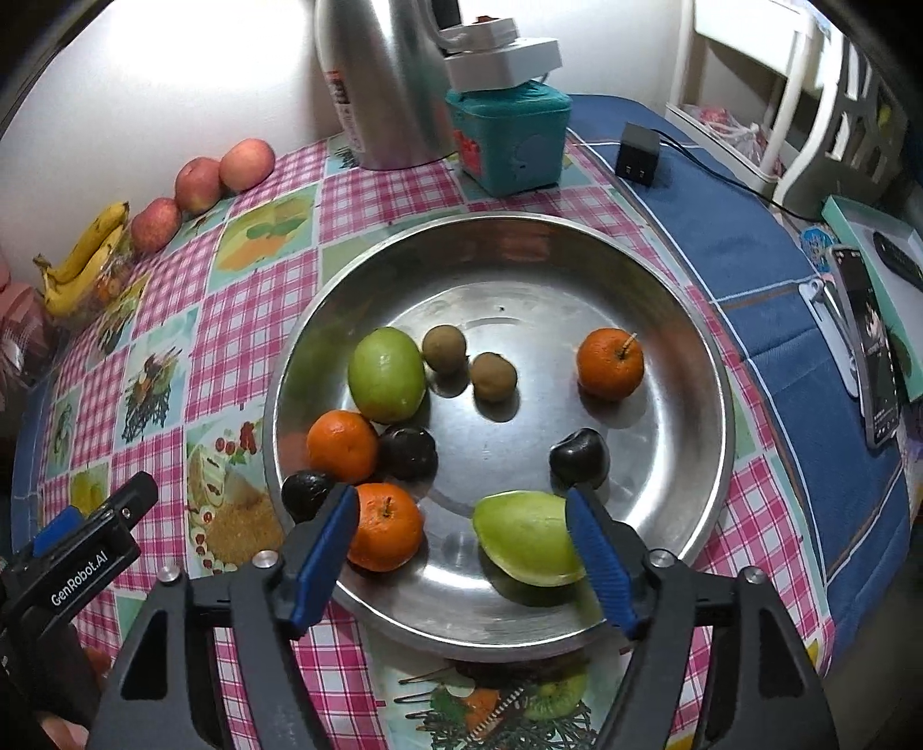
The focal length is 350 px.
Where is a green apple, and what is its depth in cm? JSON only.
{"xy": [387, 375], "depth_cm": 15.5}
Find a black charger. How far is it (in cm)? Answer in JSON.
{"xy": [638, 153], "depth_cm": 22.0}
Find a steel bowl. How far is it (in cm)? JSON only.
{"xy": [502, 231], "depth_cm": 19.5}
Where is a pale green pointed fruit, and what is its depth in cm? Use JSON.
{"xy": [528, 537], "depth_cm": 12.3}
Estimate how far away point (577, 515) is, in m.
0.10
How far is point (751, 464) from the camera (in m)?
0.15
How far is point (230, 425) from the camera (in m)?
0.19
